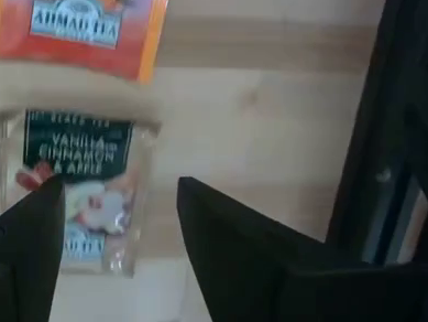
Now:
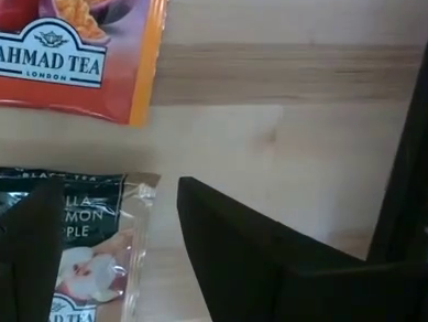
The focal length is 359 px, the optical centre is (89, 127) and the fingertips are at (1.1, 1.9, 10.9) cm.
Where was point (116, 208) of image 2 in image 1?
[124, 151]
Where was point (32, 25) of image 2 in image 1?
out of view
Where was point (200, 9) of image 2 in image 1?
out of view
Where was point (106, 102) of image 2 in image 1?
[120, 60]
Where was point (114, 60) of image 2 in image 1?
[128, 26]
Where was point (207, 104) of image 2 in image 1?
[201, 66]
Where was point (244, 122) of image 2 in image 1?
[229, 84]
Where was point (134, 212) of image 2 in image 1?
[140, 156]
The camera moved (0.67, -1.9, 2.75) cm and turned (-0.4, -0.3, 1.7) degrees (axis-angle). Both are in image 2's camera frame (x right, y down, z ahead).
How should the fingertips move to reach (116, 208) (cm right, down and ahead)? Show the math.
Match in image 1: (124, 151)
Lens distortion: small
Corrected for the turn = (124, 151) rotated by (0.4, 0.3, -1.7) degrees = (127, 147)
Shift in y = 147 - 208 = -61 px
Pixels from centre = 147 - 127 = 20 px
Depth = (focal length × move down - pixels from centre × move ahead) / shift = (359 × (-1.9) - 20 × 2.75) / (-61) = (-682.1 - 55) / (-61) = -737.1 / (-61) = 12.1 cm
Right of the camera = (x - centre x) × depth / focal length = (116 - 89) × 12.1 / 359 = 0.9 cm
Down from the camera = (y - centre y) × depth / focal length = (208 - 127) × 12.1 / 359 = 2.7 cm
Offset = (right, down, depth) - fingertips = (0.9, 2.7, 12.1) - (1.1, 1.9, 10.9) = (-0.2, 0.8, 1.2) cm
Between the fingers? maybe
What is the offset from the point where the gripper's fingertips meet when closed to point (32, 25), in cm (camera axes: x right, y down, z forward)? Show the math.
Match in image 1: out of view, so can't triangulate
Depth ≈ 10.0 cm
Right of the camera = (x - centre x) × depth / focal length = (32 - 89) × 10.0 / 359 = -1.6 cm
Down from the camera = (y - centre y) × depth / focal length = (25 - 127) × 10.0 / 359 = -2.8 cm
Offset = (right, down, depth) - fingertips = (-1.6, -2.8, 10.0) - (1.1, 1.9, 10.9) = (-2.7, -4.7, -0.9) cm
Between the fingers? no
